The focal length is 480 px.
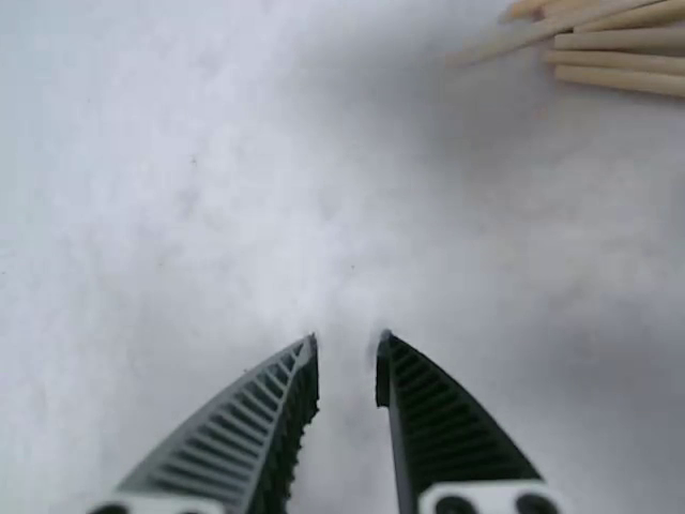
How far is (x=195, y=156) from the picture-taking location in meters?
0.181

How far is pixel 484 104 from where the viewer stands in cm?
14.9

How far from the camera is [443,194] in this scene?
148 millimetres

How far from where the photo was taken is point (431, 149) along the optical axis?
0.498 ft

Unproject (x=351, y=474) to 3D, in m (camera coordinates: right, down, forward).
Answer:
(0.003, 0.062, 0.139)

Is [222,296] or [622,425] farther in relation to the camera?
[222,296]

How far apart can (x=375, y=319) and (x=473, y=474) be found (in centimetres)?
6.8

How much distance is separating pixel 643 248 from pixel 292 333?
10.2 centimetres

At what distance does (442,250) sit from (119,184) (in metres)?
0.128

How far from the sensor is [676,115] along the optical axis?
13.2 centimetres

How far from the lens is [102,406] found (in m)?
0.170

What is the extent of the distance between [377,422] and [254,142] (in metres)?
0.104

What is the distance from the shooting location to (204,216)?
0.571ft

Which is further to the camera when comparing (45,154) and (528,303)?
(45,154)

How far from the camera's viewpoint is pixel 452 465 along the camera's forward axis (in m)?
0.084

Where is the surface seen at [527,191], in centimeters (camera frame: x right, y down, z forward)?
(5.3, -1.9, 14.0)

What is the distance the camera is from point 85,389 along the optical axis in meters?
0.174

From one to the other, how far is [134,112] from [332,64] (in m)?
0.085

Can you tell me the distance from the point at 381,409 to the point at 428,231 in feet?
0.178

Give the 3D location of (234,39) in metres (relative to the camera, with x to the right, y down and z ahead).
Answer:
(-0.041, -0.084, 0.187)
